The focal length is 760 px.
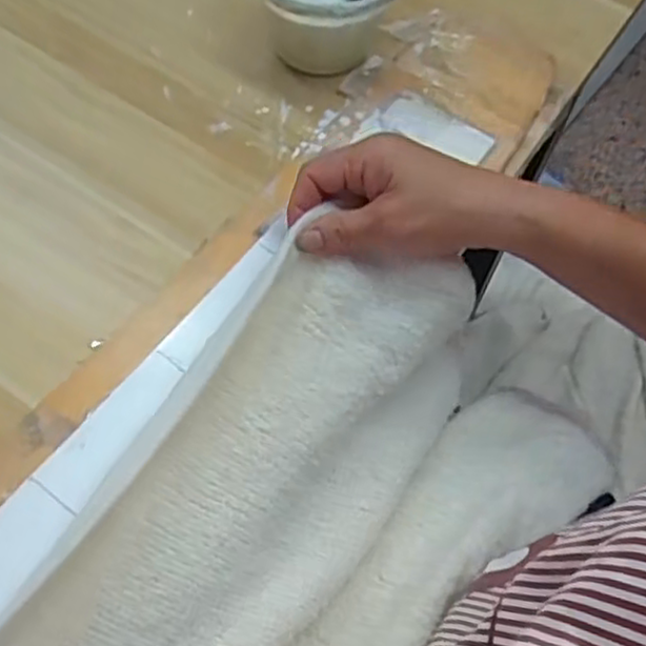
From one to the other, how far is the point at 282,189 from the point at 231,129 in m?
0.063

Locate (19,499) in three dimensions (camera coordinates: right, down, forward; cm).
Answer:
(-16.2, 9.4, 39.4)

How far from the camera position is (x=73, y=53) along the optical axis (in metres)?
0.554

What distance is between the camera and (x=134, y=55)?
1.832 feet

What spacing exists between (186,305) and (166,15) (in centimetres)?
25.3

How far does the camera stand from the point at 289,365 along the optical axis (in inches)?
16.97

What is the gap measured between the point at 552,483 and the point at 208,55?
384 mm

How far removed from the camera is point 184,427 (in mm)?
412

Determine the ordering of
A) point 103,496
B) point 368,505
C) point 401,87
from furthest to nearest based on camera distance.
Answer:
point 401,87 > point 368,505 > point 103,496

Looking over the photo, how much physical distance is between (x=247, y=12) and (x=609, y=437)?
635 mm

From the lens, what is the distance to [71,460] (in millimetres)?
405

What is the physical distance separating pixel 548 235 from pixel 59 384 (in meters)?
0.288

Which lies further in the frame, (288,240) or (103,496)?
(288,240)

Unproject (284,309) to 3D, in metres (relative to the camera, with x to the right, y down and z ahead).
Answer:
(-0.023, -0.007, 0.443)

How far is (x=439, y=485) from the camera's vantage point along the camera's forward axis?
468 mm

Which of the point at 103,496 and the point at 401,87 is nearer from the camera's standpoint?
the point at 103,496

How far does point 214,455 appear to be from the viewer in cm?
40.7

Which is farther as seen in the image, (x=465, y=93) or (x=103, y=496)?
(x=465, y=93)

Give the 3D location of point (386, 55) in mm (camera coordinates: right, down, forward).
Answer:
(46, -197, 574)

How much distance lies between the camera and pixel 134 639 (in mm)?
359

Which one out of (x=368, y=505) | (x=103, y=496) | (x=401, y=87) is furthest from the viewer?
(x=401, y=87)

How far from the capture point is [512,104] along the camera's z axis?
557mm

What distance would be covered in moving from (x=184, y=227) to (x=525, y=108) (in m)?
0.260
